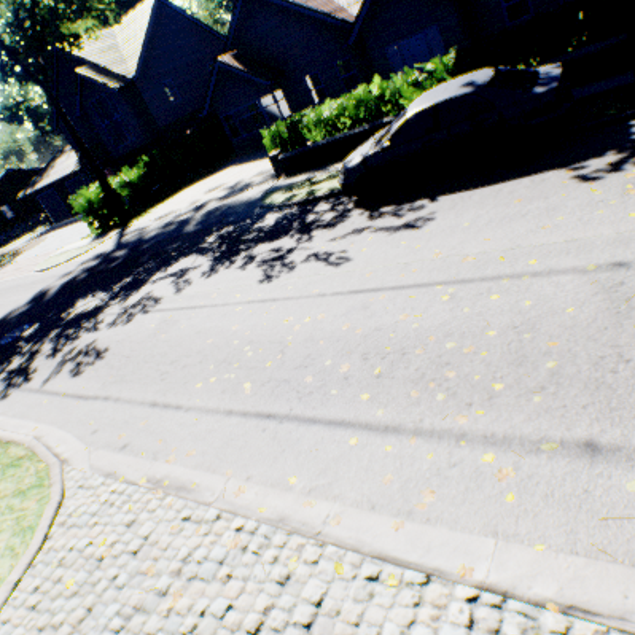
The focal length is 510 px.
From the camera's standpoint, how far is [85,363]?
1023cm

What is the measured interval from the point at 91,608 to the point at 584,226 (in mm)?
7026

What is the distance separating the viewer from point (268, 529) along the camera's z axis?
461 cm

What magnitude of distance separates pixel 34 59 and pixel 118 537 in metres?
69.6

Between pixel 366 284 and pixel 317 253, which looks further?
pixel 317 253

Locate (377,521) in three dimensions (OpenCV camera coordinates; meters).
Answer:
(0.46, 1.61, 4.24)

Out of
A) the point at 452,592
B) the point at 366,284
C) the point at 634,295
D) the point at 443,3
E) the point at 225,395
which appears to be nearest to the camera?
the point at 452,592

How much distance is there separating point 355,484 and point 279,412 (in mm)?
1610

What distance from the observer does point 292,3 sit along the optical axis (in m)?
23.5

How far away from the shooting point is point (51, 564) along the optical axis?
5324mm

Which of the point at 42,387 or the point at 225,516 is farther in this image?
the point at 42,387

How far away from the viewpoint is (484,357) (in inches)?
213

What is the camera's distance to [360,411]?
215 inches

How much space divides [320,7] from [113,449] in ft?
78.2

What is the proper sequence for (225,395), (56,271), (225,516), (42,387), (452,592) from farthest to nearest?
(56,271) → (42,387) → (225,395) → (225,516) → (452,592)

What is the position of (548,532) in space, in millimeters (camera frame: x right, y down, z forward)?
(1529, 1424, 3656)

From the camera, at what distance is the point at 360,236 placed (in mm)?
9917

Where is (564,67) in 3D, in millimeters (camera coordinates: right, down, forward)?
(5867, -6025, 12224)

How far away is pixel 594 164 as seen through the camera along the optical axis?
835 cm

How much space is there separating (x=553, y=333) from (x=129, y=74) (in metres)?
33.6

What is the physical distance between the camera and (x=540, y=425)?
4.42 meters

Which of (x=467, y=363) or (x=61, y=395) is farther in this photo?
(x=61, y=395)

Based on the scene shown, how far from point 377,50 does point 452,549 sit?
23209 mm
